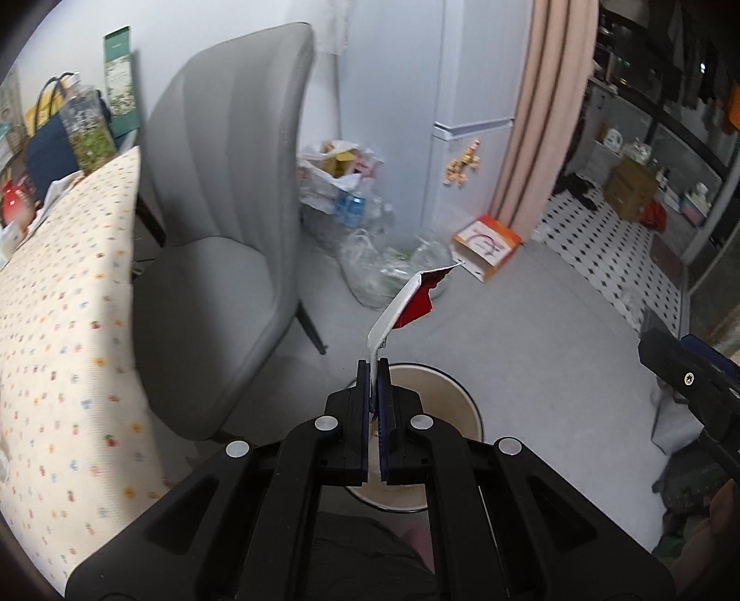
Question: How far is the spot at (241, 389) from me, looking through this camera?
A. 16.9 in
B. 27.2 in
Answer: A

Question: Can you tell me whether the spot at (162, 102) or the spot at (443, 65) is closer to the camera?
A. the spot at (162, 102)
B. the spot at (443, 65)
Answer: A

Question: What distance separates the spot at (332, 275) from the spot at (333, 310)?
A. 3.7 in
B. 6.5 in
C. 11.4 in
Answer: B

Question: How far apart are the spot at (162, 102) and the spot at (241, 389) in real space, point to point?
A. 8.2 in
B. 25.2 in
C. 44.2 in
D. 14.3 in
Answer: B

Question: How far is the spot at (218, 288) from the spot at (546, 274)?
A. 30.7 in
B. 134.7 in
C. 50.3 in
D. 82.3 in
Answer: C

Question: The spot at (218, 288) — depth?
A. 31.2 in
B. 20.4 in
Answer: B

